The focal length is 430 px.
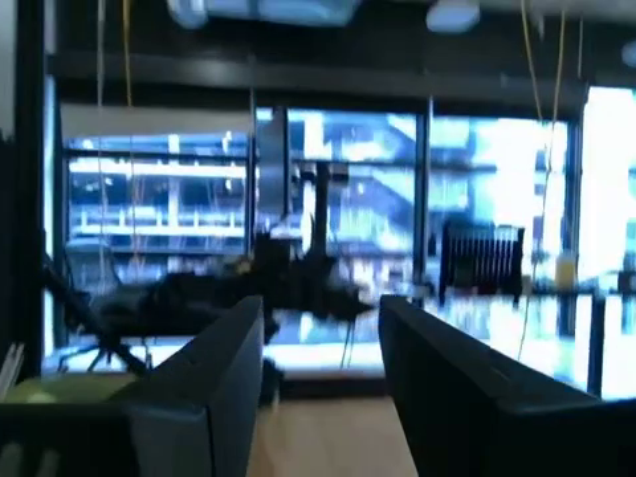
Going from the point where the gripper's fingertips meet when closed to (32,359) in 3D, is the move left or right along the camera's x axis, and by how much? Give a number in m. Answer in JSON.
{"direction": "left", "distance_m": 0.431}

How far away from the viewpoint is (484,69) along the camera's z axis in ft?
10.401

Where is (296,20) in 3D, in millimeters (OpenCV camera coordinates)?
(-148, -1434, 2827)

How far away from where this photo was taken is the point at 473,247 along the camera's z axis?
7.813 ft

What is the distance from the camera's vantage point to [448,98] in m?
3.132

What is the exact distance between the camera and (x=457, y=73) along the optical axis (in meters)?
3.134

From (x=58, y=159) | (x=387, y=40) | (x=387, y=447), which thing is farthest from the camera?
(x=387, y=40)

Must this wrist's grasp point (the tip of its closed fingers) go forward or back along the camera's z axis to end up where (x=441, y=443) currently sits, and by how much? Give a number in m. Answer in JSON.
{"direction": "back", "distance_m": 0.034}

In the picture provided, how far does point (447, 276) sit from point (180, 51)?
216.9cm

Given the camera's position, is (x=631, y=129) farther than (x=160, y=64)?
Yes

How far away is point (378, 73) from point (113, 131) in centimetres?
182.2

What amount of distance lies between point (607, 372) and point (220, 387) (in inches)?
133.58

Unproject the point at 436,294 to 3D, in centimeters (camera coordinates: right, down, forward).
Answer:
(64.8, 31.2, 243.5)

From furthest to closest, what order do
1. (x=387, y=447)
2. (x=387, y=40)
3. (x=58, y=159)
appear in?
(x=387, y=40) > (x=58, y=159) > (x=387, y=447)

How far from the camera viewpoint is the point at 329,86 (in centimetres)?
296.3

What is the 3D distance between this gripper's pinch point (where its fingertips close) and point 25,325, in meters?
0.680

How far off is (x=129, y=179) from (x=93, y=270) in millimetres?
627

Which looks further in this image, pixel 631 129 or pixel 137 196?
pixel 631 129

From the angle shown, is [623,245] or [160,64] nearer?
[160,64]

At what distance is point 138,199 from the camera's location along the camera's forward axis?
2693 mm

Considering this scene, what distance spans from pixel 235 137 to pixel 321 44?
0.872 m

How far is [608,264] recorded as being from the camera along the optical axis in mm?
3322

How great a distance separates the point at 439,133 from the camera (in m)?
3.145

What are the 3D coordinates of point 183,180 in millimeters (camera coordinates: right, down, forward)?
(-880, -376, 2750)

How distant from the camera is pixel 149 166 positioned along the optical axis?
8.871 ft

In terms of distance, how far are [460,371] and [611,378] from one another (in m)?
3.294

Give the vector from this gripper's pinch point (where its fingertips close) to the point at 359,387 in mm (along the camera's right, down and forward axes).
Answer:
(73, 254, 686)
